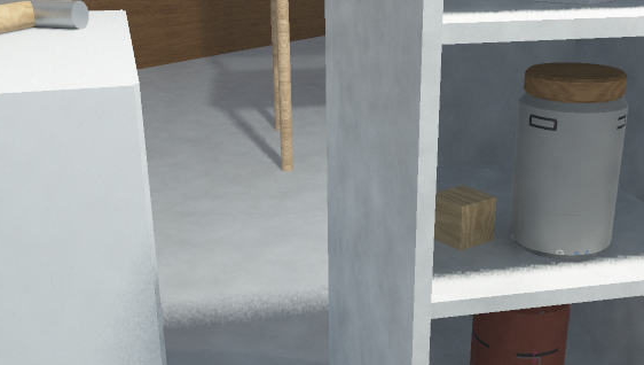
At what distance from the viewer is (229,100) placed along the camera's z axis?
100.17 inches

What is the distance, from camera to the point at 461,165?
2.334 feet

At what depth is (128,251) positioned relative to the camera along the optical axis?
1.700 ft

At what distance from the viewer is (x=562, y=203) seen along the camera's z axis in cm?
49.3

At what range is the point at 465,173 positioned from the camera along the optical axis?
0.689m

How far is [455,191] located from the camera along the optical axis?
547 millimetres

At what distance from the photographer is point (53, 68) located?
550mm

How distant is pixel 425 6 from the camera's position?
0.398 metres

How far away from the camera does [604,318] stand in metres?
0.683
